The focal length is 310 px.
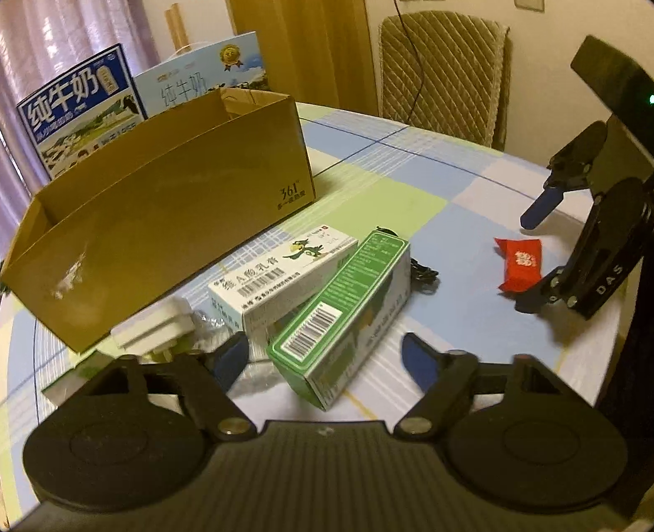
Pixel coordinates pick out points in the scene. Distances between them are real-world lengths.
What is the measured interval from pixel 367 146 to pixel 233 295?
34.3 centimetres

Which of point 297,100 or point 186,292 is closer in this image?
point 186,292

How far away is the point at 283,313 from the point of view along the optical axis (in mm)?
216

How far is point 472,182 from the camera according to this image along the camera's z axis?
33.7 cm

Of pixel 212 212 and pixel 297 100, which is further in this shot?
pixel 297 100

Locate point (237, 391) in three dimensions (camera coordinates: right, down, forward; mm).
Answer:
(-65, 91, 206)

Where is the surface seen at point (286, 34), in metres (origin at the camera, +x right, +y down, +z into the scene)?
(-0.110, -0.638, 0.677)

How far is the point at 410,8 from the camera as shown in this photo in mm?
684

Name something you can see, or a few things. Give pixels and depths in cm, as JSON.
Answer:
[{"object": "open cardboard box", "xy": [170, 208], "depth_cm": 24.8}, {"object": "white medicine box", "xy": [282, 279], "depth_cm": 21.0}, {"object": "green carton", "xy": [348, 312], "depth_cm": 17.3}]

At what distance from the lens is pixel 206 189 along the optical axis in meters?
0.262

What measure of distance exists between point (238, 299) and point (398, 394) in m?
0.120

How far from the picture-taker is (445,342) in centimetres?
20.6

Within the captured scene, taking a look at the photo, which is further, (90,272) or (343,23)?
(343,23)

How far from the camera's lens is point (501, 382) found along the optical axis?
79 mm

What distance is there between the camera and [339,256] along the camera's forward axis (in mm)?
248

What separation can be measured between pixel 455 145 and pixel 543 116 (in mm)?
511

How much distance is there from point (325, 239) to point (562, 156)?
8.97 inches

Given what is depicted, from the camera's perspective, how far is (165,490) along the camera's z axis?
0.038 metres
